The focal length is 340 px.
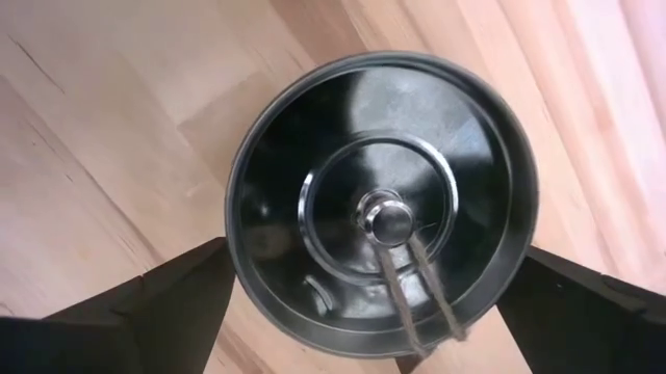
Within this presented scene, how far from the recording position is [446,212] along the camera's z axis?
9.0cm

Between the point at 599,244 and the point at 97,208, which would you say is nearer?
the point at 97,208

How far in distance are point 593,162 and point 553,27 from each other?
75 mm

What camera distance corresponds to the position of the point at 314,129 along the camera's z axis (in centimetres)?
8.4

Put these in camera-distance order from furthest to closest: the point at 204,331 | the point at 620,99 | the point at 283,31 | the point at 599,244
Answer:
the point at 599,244 → the point at 620,99 → the point at 283,31 → the point at 204,331

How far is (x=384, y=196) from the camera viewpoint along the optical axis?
84 mm

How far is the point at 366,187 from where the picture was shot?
0.285 feet

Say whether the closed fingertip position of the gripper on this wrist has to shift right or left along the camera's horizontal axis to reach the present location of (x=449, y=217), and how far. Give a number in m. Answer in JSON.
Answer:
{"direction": "right", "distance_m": 0.022}

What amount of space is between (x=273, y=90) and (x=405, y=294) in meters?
0.108

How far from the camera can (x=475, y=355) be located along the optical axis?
8.05 inches

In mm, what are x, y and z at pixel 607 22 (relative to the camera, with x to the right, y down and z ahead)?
(136, -82, 163)

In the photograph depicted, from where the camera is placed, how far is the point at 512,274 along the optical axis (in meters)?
0.088

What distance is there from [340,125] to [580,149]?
160 millimetres

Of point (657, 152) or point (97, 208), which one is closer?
point (97, 208)

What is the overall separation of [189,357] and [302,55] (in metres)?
0.127

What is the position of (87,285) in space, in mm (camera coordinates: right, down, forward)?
(-122, 48, 167)

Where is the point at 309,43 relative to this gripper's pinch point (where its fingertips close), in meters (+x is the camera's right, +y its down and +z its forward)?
(-0.020, -0.085, 0.043)

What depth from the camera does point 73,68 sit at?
0.474ft

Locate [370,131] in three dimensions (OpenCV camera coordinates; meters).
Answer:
(0.010, -0.015, 0.085)

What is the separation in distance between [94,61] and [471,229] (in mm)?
165

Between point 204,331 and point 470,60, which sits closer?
point 204,331

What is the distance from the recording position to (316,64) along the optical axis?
0.155 m

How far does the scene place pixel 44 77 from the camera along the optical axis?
144 mm

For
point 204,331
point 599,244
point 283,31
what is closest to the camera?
point 204,331

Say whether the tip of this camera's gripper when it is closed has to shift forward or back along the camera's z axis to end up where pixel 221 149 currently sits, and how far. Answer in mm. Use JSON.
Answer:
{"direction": "forward", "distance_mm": 50}

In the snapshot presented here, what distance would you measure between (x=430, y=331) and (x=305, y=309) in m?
0.035

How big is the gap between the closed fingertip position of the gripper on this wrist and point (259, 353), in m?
0.118
